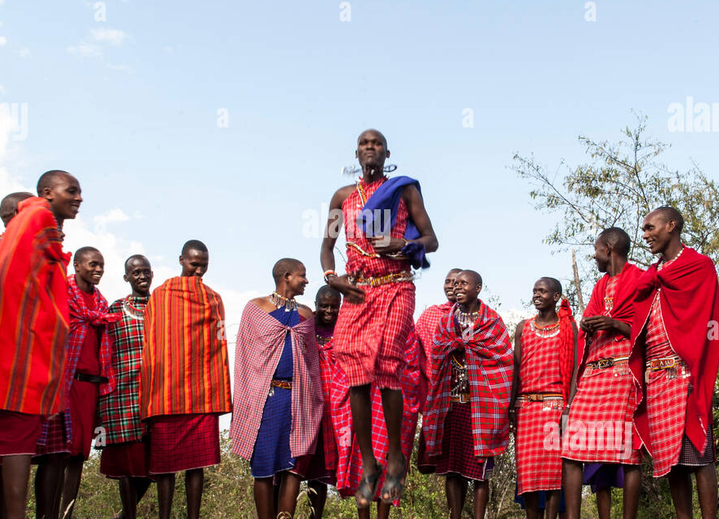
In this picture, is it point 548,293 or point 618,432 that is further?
point 548,293

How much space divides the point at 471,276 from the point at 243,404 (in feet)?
7.94

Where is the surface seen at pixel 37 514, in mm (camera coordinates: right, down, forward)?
(-2704, 2144, 7237)

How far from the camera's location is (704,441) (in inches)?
237

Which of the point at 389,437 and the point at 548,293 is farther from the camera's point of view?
the point at 548,293

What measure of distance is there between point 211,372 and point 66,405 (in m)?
1.26

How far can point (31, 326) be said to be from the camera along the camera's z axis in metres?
5.37

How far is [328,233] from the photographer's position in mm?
6420

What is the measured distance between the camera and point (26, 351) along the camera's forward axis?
5.31m

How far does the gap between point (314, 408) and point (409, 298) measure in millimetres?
2093

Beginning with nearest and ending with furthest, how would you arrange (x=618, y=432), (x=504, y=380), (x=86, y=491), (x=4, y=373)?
(x=4, y=373), (x=618, y=432), (x=504, y=380), (x=86, y=491)

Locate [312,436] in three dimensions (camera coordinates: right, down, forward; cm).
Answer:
(-41, 152, 745)

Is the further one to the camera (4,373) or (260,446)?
(260,446)

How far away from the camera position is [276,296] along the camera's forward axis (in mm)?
7719

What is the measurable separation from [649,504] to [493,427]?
287cm

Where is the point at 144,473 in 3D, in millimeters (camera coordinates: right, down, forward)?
(-1993, 1981, 7979)

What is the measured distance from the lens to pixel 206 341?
25.4ft

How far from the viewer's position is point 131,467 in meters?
7.93

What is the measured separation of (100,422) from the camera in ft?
26.1

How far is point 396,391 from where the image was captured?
5892mm

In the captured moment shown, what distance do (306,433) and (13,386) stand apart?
2.87m

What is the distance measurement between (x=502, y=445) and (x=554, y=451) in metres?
0.48

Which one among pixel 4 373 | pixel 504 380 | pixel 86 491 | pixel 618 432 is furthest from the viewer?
pixel 86 491
